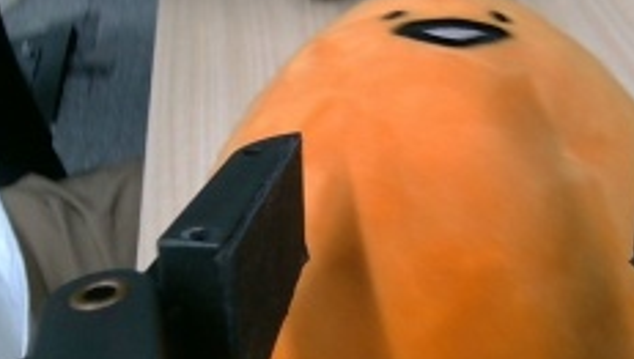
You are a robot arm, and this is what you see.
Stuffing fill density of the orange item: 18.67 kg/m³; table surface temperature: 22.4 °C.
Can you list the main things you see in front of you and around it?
Orange plush toy, black gripper finger, wooden table, person's clothed leg, grey floor
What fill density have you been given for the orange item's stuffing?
18.67 kg/m³
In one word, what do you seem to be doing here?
Grasping
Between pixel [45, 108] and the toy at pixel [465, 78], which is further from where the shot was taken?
That's pixel [45, 108].
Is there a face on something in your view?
Yes, you can see small eyes and a mouth at the top of the view.
